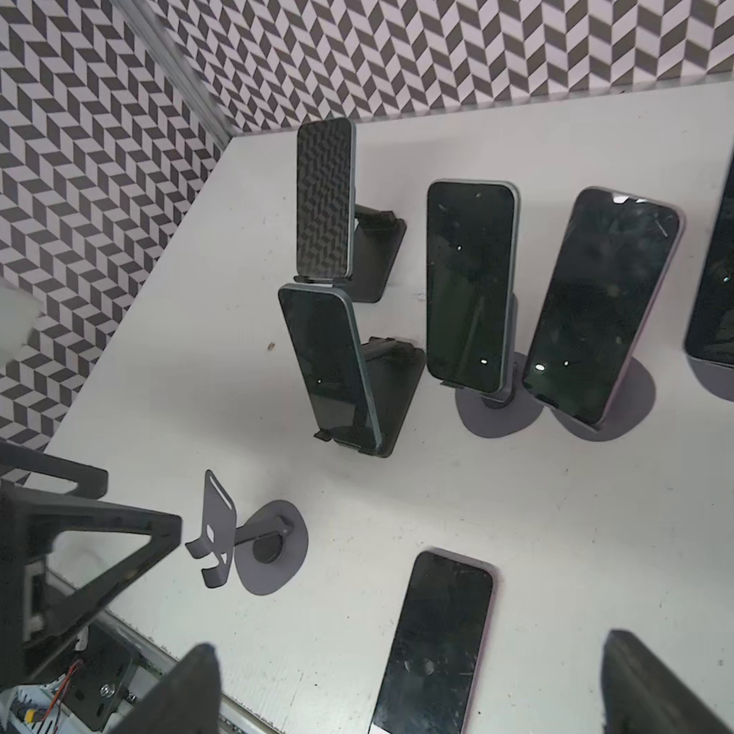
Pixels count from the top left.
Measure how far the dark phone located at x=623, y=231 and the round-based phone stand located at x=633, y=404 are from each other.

5.8in

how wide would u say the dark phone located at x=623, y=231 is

2.5in

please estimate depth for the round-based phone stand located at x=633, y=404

15.1in

